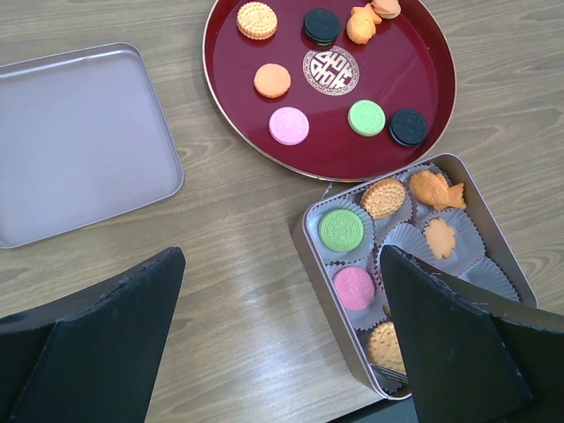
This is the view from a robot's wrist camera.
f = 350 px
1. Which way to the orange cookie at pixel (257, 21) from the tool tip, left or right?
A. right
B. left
B.
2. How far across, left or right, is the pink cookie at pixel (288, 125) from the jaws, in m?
0.007 m to the right
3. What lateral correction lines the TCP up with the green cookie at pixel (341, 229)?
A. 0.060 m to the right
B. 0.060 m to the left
A.
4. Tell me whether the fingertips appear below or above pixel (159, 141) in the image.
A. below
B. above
A.
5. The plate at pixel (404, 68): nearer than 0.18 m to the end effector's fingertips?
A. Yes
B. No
B.
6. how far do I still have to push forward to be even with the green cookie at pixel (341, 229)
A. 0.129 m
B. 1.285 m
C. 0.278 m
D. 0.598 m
A.
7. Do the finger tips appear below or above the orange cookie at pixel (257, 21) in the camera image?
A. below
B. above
A.
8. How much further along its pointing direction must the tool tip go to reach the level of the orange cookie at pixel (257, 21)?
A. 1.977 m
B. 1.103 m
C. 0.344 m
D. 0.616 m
C.
